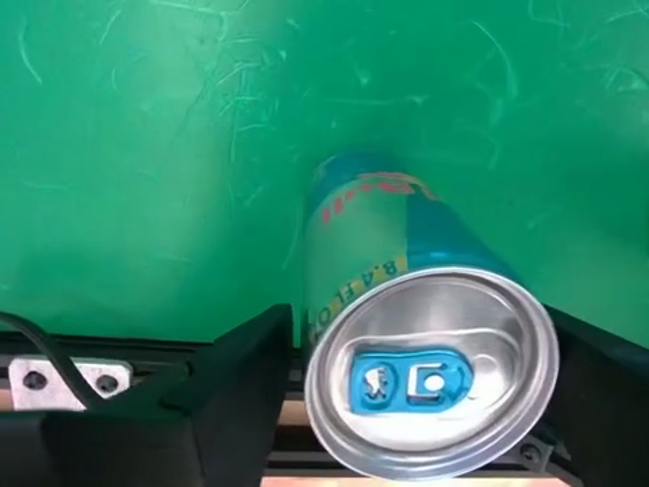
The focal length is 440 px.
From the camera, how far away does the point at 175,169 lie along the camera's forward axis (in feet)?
0.62

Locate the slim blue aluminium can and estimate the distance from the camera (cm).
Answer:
(406, 340), 8.9 cm

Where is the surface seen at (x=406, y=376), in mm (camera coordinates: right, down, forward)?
(17, 27, 89)

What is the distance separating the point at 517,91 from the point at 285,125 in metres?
0.10

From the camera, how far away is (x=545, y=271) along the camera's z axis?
208 mm

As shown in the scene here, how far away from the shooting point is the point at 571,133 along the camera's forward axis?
189 mm

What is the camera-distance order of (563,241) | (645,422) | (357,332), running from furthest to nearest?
(563,241)
(357,332)
(645,422)

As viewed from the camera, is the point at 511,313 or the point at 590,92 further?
the point at 590,92

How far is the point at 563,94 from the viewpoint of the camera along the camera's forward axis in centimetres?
18.4

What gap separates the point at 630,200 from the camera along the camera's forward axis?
19.9cm

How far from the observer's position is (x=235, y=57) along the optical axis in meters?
0.18

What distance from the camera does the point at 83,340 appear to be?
0.688 feet

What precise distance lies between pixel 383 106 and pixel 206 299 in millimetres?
118

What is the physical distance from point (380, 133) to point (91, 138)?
118 mm

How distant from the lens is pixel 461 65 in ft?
0.59

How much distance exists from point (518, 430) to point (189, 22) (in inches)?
6.99

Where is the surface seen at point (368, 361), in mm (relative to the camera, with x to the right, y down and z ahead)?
(9, 24, 87)

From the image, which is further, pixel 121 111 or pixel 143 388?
pixel 121 111
